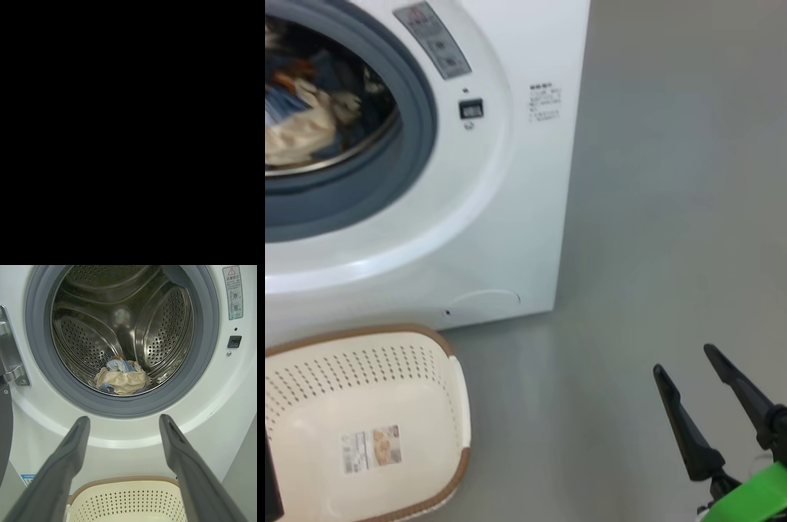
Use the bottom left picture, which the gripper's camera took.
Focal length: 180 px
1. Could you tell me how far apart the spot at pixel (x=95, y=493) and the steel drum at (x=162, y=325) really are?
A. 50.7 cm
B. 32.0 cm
A. 50.7 cm
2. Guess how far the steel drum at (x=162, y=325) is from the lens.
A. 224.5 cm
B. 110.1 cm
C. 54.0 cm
C. 54.0 cm
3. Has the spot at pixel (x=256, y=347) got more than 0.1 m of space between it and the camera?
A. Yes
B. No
A. Yes
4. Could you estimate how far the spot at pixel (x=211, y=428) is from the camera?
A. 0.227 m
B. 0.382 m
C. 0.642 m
B. 0.382 m
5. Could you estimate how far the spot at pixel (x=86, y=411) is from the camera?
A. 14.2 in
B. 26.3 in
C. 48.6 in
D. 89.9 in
A. 14.2 in
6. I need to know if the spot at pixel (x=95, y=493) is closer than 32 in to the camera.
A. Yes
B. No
A. Yes
